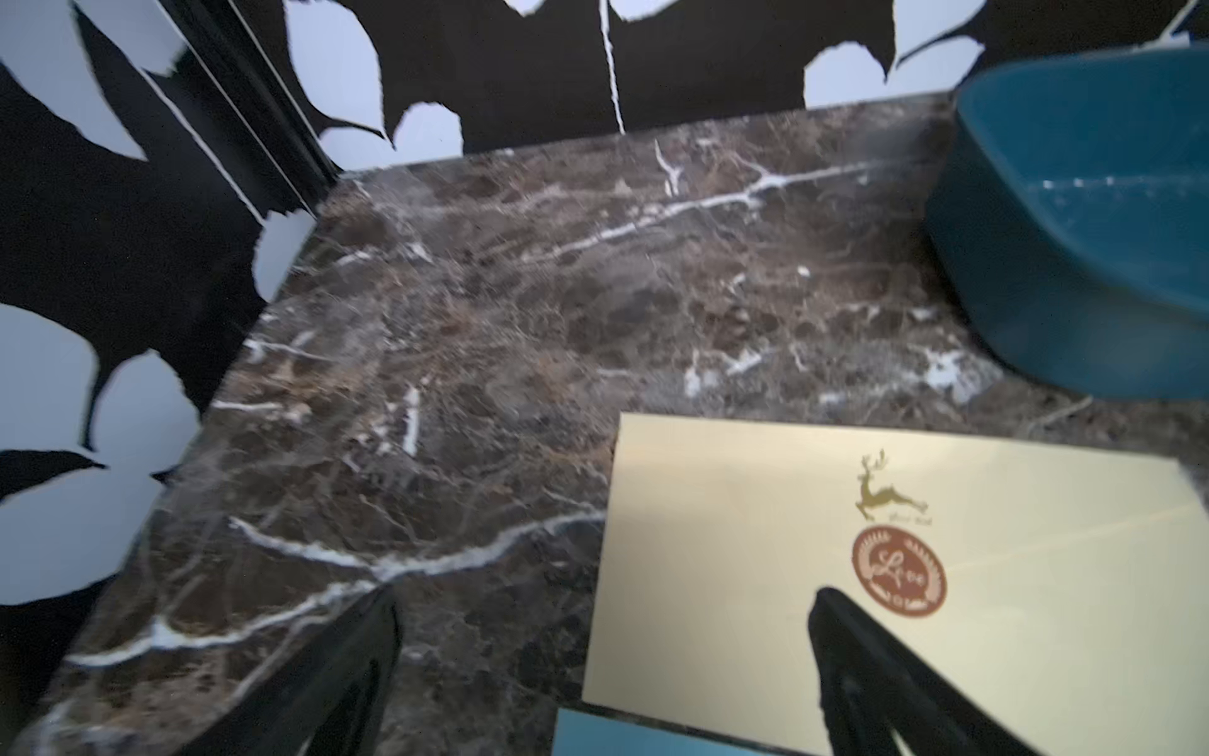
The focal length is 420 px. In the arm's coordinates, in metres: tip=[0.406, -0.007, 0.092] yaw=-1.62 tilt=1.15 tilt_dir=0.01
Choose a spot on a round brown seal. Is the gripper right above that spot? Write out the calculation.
Round brown seal: at (896, 565)
Where the gripper would land: (621, 653)
Gap right in the picture ~ 0.105 m
Gap up in the picture ~ 0.024 m
Picture right, in the arm's axes = (cos(yaw), sin(yaw)) = (cos(-1.62), sin(-1.62)) = (-0.049, -0.999)
Picture up, in the arm's axes = (-sin(yaw), cos(yaw)) = (0.999, -0.049)
Move = gap right * picture right + gap up * picture up = 0.105 * (-0.049, -0.999) + 0.024 * (0.999, -0.049) = (0.019, -0.106) m
Target = tip + move = (0.406, -0.007) + (0.019, -0.106) = (0.425, -0.113) m
Distance to move = sqrt(0.019**2 + (-0.106)**2) = 0.108 m
Lined up (within 0.02 m)? 0.108 >= 0.02, so no
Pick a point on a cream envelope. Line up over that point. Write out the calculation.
Cream envelope: at (1039, 589)
Where the gripper would land: (621, 653)
Gap right in the picture ~ 0.148 m
Gap up in the picture ~ 0.015 m
Picture right, in the arm's axes = (cos(yaw), sin(yaw)) = (cos(-1.62), sin(-1.62)) = (-0.049, -0.999)
Picture up, in the arm's axes = (-sin(yaw), cos(yaw)) = (0.999, -0.049)
Move = gap right * picture right + gap up * picture up = 0.148 * (-0.049, -0.999) + 0.015 * (0.999, -0.049) = (0.008, -0.149) m
Target = tip + move = (0.406, -0.007) + (0.008, -0.149) = (0.414, -0.156) m
Distance to move = sqrt(0.008**2 + (-0.149)**2) = 0.149 m
Lined up already (within 0.02 m)? 0.149 >= 0.02, so no
